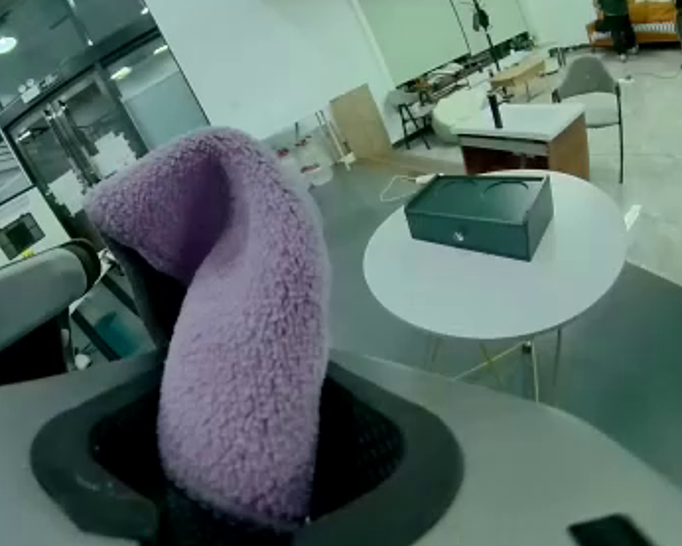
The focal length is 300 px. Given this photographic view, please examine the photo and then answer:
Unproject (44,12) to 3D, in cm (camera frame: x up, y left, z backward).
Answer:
(323.5, 361.0, -155.3)

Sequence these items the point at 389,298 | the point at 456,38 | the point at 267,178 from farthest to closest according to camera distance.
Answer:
1. the point at 456,38
2. the point at 389,298
3. the point at 267,178

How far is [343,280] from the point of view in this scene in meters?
1.792

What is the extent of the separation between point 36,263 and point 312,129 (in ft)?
11.249

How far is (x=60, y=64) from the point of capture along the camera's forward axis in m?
1.982

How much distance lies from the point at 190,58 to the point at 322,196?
2.262 m

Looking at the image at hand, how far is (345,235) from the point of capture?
85.31 inches

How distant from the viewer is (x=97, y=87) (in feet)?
7.774

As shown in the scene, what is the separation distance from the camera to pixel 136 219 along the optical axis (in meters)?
0.067

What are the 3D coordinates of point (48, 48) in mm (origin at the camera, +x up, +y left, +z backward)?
(2748, 3570, -1809)

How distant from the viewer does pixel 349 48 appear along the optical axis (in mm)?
3216

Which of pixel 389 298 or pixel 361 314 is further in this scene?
pixel 361 314

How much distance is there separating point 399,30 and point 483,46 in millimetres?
1774

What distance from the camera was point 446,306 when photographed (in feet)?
1.611

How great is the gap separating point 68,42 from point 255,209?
4.665m

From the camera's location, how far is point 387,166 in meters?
3.103

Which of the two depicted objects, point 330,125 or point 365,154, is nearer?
point 330,125

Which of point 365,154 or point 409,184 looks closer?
point 409,184

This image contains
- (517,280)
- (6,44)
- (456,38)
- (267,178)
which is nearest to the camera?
(267,178)

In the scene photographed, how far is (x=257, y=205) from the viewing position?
6.9cm

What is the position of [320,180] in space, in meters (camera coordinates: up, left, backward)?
(0.999, 0.198, -3.154)

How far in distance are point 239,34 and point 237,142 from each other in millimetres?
3844

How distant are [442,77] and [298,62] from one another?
2048mm
